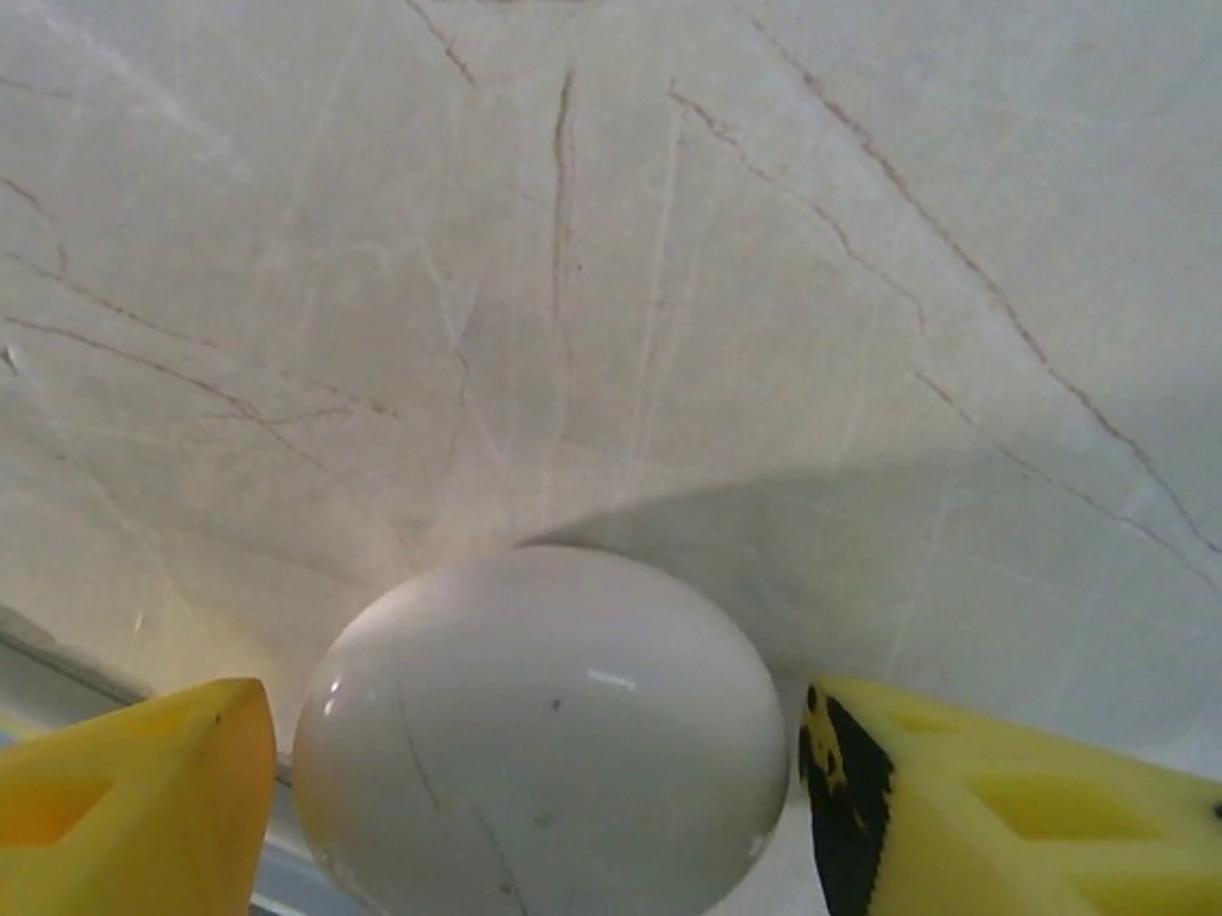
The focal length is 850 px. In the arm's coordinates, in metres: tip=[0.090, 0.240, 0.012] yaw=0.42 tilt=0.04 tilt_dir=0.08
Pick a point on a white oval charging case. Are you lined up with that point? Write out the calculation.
White oval charging case: pixel (544, 736)
Going straight down, the gripper lands at: (535, 723)
Error right in the image ≈ 0.000 m
Error up in the image ≈ 0.012 m
Image right, in the arm's axes = (cos(yaw), sin(yaw)) = (cos(0.42), sin(0.42)) = (0.913, 0.408)
Image up, in the arm's axes = (-sin(yaw), cos(yaw)) = (-0.408, 0.913)
Move = error right × image right + error up × image up = 0.000 × (0.913, 0.408) + 0.012 × (-0.408, 0.913) = (-0.005, 0.011) m
Target = tip + move = (0.090, 0.240) + (-0.005, 0.011) = (0.085, 0.251) m
Distance to move = √((-0.005)² + 0.011²) = 0.012 m
Lined up (within 0.02 m)? 0.012 < 0.02, so yes
